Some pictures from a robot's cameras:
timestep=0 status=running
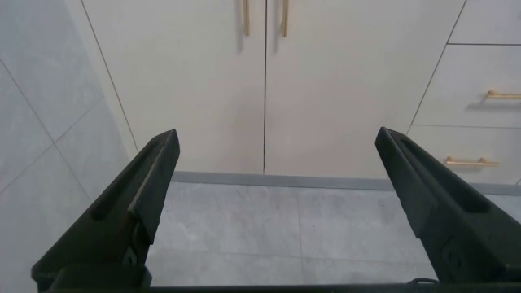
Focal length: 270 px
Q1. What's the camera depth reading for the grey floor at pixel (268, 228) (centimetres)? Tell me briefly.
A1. Depth: 90.4 cm.

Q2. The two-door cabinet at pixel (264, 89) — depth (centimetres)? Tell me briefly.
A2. I'd estimate 70.7 cm.

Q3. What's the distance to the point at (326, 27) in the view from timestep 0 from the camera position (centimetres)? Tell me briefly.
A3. Maybe 59.4 cm.

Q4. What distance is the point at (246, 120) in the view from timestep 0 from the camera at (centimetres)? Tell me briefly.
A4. Close to 77.5 cm.

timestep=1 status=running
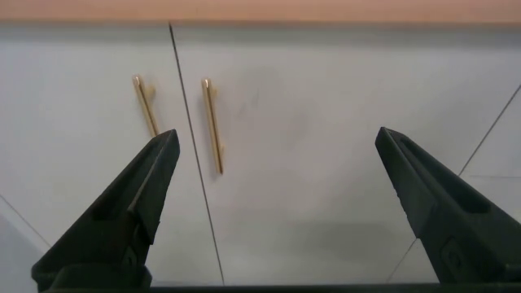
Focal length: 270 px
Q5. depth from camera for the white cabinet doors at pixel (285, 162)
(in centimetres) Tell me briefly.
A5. I'd estimate 39.7 cm.

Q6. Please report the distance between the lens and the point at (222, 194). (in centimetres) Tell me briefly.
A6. 45.7 cm or so.

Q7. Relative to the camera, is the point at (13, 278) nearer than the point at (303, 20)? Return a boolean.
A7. false

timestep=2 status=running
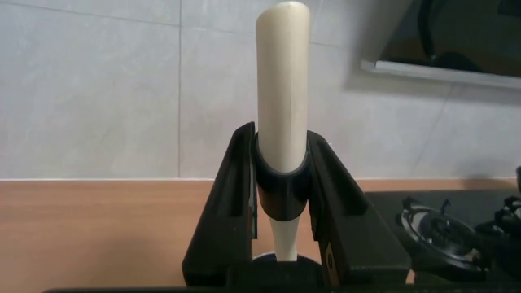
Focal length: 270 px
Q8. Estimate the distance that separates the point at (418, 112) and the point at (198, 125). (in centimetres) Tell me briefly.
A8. I'd say 65.2 cm.

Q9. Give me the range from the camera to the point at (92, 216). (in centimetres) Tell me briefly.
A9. It's 56.3 cm away.

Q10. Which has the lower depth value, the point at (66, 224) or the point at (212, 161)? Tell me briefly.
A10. The point at (66, 224) sits closer.

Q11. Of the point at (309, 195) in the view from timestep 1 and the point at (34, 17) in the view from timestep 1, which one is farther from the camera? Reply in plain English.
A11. The point at (309, 195) in the view from timestep 1, I'd say.

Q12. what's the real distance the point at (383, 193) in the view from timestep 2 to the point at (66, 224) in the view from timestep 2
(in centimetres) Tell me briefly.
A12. It's about 80.9 cm.

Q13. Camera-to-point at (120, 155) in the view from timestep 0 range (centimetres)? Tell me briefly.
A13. Around 82.2 cm.

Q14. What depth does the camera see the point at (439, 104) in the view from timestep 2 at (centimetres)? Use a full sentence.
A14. The point at (439, 104) in the view from timestep 2 sits about 80.0 cm away.

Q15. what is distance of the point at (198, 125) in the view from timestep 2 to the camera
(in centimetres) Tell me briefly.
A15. That's 72.0 cm.

